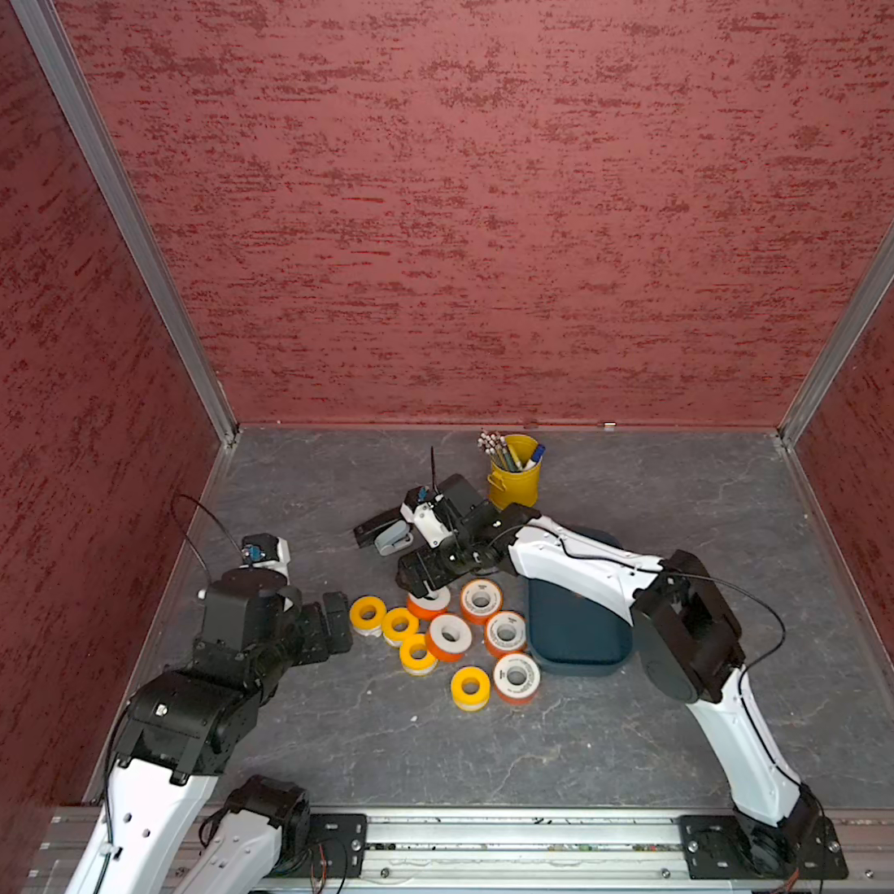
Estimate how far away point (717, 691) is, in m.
0.592
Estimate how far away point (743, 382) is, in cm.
118.7
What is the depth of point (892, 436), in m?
0.975
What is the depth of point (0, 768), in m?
0.685
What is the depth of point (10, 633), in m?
0.700
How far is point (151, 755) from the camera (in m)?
0.446
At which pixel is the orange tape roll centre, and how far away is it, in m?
(449, 636), 0.921 m
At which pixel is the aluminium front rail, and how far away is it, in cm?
(402, 848), 76.6 cm
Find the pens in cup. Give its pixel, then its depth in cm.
(493, 443), 97.8 cm
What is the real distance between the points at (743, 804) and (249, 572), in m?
0.590
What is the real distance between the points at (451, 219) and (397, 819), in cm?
87.2
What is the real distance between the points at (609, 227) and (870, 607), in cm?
78.9
